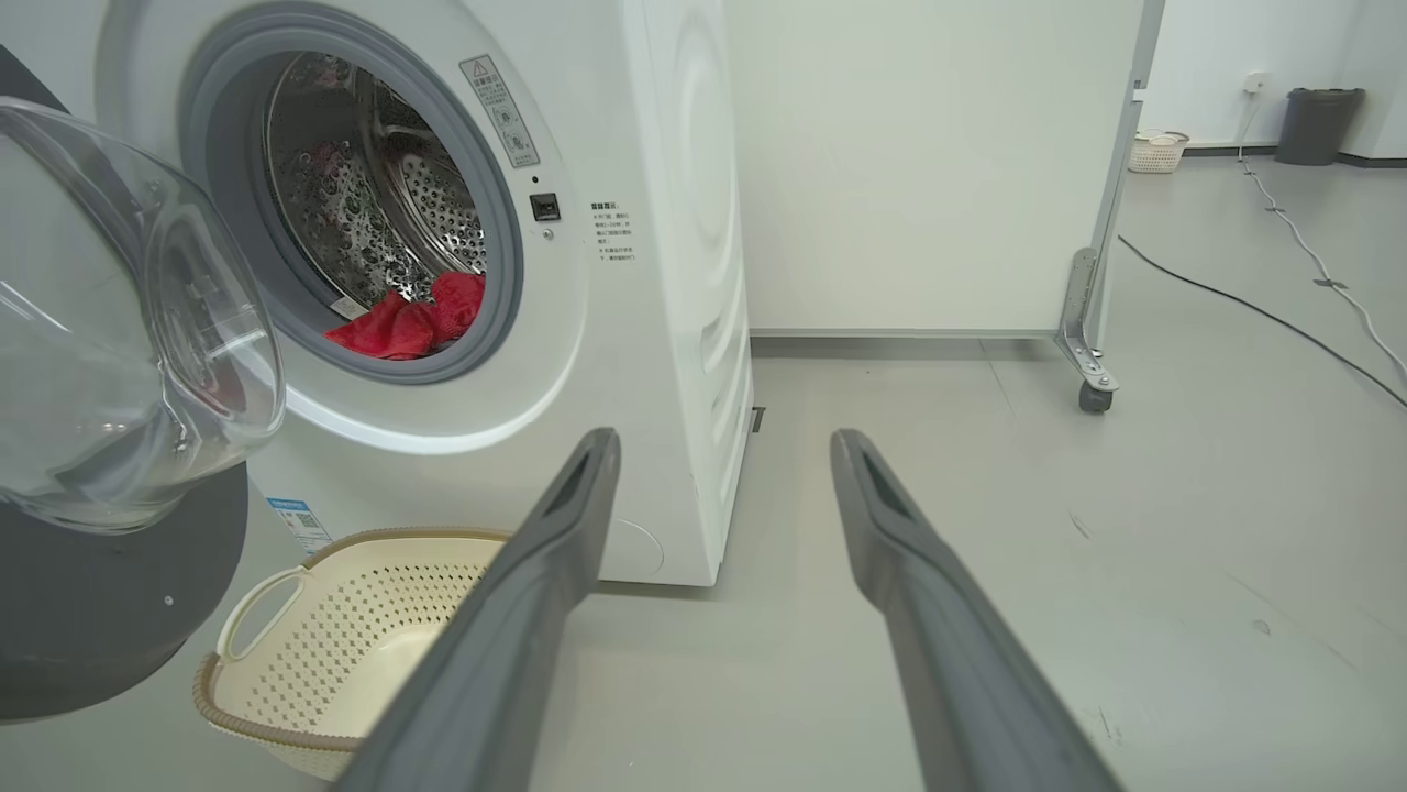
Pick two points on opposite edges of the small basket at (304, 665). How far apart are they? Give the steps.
Actual size ≈ 23.5 cm
Edge pixels: (251, 740), (403, 529)
Size in the image = √((403 − 251)² + (740 − 529)²) = 260 px
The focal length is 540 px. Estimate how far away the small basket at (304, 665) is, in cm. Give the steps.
Distance from the camera = focal length × actual size ÷ size in the image = 540 × 23.5 ÷ 260 = 48.8 cm
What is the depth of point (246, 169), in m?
0.511
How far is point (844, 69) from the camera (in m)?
0.805
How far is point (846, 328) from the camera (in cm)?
102.0
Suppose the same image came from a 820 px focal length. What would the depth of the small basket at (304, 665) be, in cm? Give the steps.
Distance from the camera = focal length × actual size ÷ size in the image = 820 × 23.5 ÷ 260 = 74.1 cm
